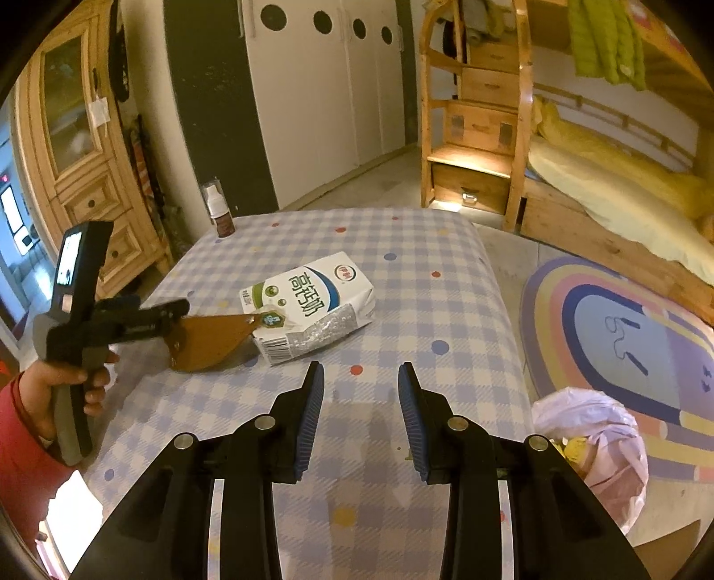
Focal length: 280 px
From the image, the width of the white milk carton at x=313, y=304 is estimated at 3.8 in.
The depth at the rainbow rug at x=593, y=329 is 26.9 in.
